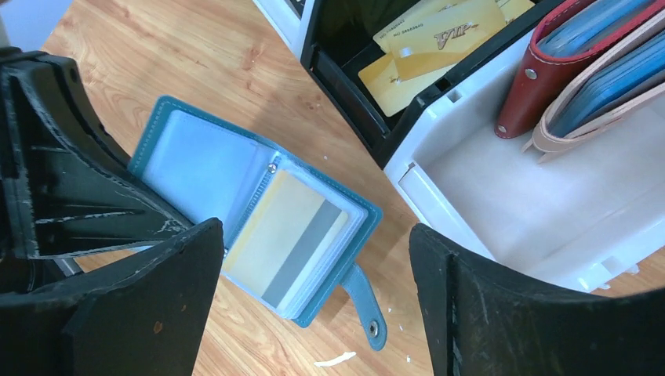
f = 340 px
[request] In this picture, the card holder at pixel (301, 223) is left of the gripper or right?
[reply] Left
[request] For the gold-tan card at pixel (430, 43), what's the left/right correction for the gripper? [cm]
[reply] Right by 8.7 cm
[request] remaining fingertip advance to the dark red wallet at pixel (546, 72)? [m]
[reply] 0.063 m
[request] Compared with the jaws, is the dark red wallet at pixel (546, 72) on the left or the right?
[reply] Right
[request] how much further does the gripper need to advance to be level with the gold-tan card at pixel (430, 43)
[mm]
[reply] 178 mm
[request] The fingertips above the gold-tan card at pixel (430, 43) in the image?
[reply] No
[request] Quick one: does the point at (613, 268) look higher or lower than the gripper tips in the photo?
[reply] Lower
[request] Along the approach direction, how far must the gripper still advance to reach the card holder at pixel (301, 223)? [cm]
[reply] 3.8 cm
